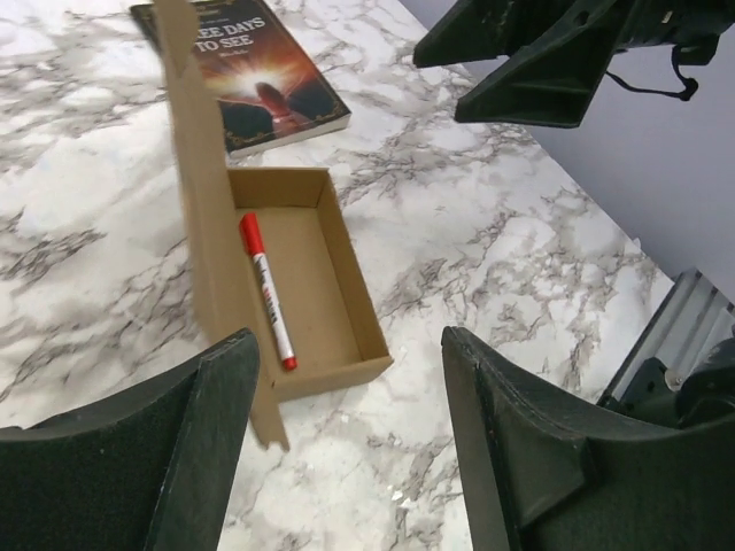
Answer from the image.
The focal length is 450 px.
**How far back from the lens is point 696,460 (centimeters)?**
Estimated at 4.0 centimeters.

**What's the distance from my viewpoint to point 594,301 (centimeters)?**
52.3 centimeters from the camera.

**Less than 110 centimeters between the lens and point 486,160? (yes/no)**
Yes.

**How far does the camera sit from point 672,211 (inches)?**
23.9 inches from the camera.

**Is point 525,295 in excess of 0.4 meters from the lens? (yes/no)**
Yes.

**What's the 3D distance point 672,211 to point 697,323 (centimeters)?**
Just about 15.3 centimeters.

